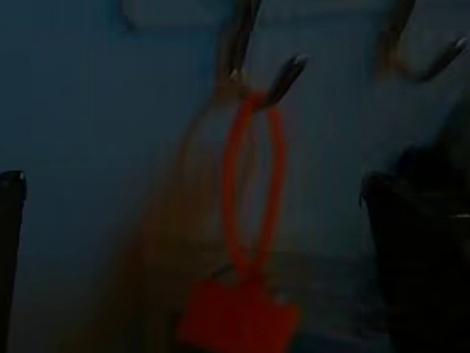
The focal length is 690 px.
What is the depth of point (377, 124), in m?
0.162
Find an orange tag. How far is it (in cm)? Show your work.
Pixel: (235, 321)
Endpoints: (188, 299), (292, 339)
Size in the image = sqrt((292 - 188)^2 + (339 - 299)^2) = 111 px
Real size ≈ 2.2 cm
Depth = focal length * real size / size in the image = 690 * 2.2 / 111 = 13.7 cm
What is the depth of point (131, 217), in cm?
14.6
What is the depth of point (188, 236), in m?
0.152
